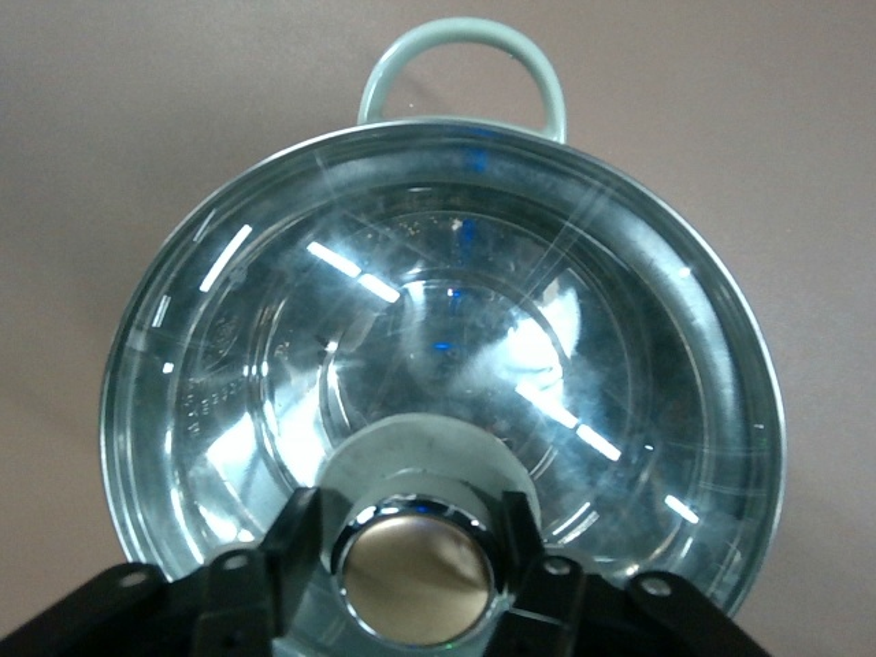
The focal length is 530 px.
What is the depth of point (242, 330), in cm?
21.2
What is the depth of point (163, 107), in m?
0.298
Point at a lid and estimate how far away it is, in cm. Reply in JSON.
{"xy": [452, 329], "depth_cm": 24.4}
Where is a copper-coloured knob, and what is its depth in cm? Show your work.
Pixel: (409, 582)
Opposite edges: (363, 527), (467, 630)
Span in the image = sqrt((467 - 363)^2 + (630 - 527)^2) = 146 px
Physical span ≈ 3.8 cm
Distance from the camera = focal length * physical span / span in the image = 530 * 3.8 / 146 = 13.8 cm
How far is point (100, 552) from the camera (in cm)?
35.4
